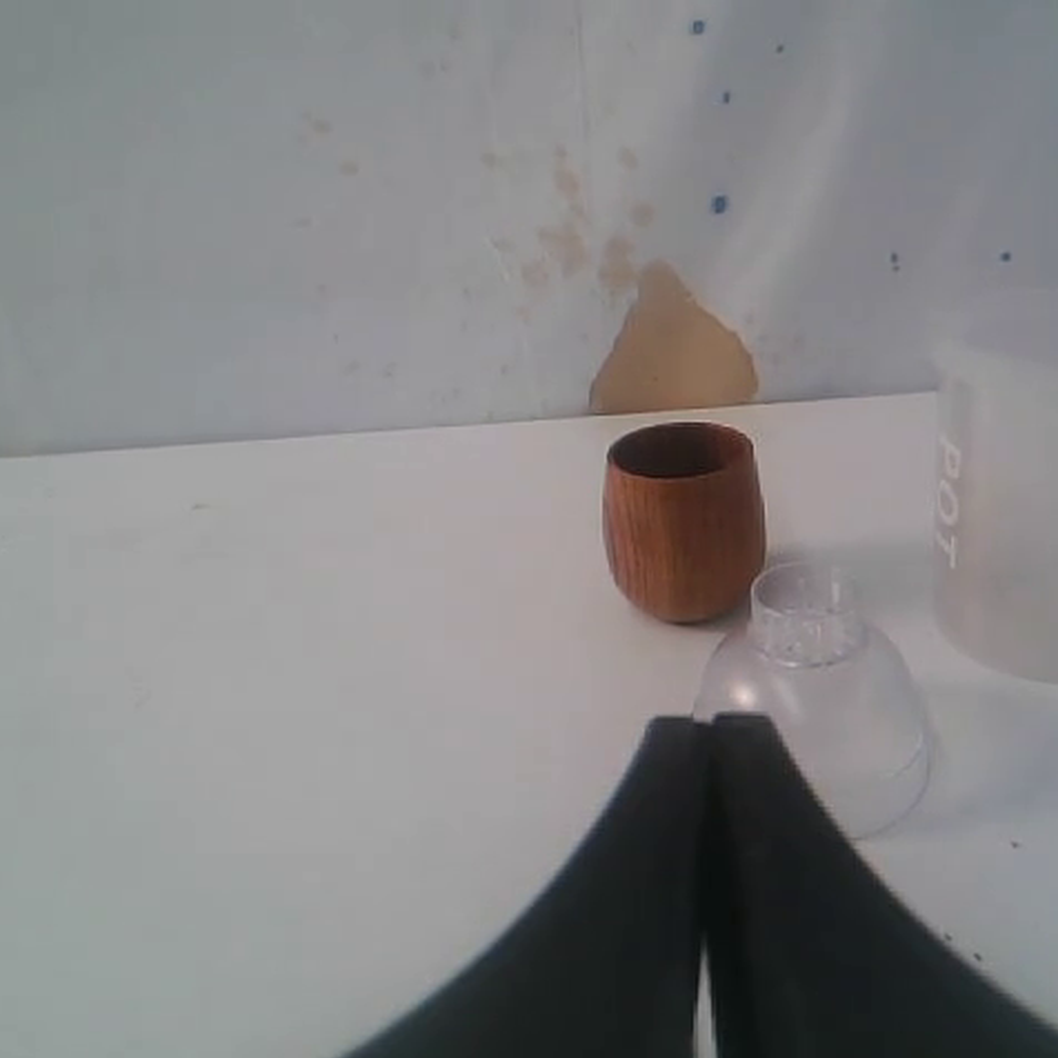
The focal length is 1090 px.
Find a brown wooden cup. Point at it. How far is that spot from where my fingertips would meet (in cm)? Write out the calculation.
Where the fingertips would meet: pixel (705, 776), depth: about 12.0 cm
Brown wooden cup: pixel (685, 539), depth: about 47.5 cm
Ahead = object depth - fingertip depth = 47.5 - 12.0 = 35.5 cm
Right of the fingertips: about -0.4 cm
Down from the fingertips: about -0.8 cm
Straight-line distance = sqrt(ahead^2 + right^2 + down^2) = sqrt(35.5^2 + (-0.4)^2 + (-0.8)^2) = 35.5 cm
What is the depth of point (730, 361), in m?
0.755
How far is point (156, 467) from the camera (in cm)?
71.2
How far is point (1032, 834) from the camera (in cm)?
37.6
